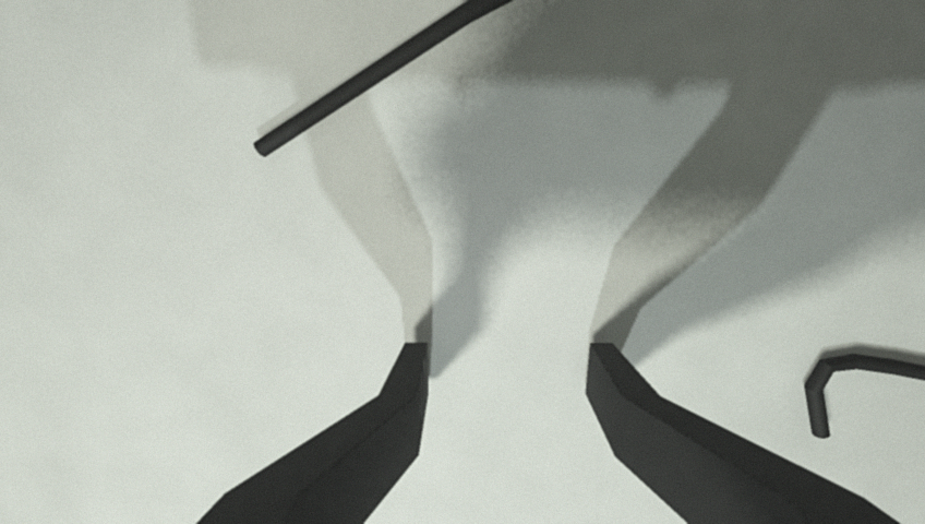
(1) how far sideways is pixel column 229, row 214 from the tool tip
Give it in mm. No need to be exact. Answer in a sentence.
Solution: I'd say 67 millimeters to the left.
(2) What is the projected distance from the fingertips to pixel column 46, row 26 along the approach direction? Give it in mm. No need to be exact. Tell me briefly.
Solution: Roughly 7 millimeters ahead of the tips.
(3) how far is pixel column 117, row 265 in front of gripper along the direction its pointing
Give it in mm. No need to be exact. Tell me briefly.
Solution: Around 6 millimeters forward.
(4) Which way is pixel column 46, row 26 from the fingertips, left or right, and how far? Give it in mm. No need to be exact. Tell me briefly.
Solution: 101 millimeters to the left, approximately.
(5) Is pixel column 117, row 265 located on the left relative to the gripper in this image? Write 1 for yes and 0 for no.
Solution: 1
